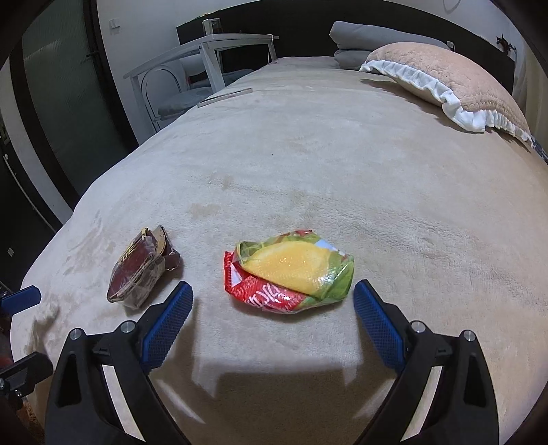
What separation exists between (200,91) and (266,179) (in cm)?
120.0

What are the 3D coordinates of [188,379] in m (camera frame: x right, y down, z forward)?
(-0.048, 0.089, 0.092)

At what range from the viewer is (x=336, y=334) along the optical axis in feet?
0.331

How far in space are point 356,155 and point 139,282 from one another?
0.224 meters

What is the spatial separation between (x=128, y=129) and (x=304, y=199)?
5.260 ft

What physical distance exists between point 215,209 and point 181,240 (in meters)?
0.038

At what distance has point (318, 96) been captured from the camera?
37.3 cm

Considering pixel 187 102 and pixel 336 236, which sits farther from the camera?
pixel 187 102

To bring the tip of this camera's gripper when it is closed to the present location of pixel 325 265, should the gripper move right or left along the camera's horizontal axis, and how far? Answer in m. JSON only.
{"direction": "right", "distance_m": 0.026}

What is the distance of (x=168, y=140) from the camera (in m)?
0.297

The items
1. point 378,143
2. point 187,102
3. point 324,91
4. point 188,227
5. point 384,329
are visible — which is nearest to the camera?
point 384,329

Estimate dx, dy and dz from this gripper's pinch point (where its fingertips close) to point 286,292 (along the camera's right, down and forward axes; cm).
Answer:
(0.6, -0.4, -2.8)

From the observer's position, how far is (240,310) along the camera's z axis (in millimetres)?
117

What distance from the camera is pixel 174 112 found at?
0.964 m

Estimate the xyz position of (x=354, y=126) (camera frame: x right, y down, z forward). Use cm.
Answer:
(11.6, -14.1, 25.3)

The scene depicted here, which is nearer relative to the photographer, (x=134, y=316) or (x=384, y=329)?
(x=384, y=329)

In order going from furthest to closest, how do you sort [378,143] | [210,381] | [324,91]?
[324,91] > [378,143] > [210,381]

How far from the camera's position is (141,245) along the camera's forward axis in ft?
0.415

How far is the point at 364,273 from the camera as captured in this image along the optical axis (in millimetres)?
119

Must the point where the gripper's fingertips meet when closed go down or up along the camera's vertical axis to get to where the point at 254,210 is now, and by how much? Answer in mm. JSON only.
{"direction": "up", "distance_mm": 50}

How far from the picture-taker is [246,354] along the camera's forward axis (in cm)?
10.1

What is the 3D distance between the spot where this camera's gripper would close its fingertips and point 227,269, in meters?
0.032

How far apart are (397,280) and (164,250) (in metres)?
0.152

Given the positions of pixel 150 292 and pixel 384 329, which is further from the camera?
pixel 150 292

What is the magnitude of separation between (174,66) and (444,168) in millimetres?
1657

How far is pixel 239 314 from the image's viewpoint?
0.116m

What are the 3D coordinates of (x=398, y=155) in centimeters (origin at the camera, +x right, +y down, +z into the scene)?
(14.4, -8.1, 19.5)
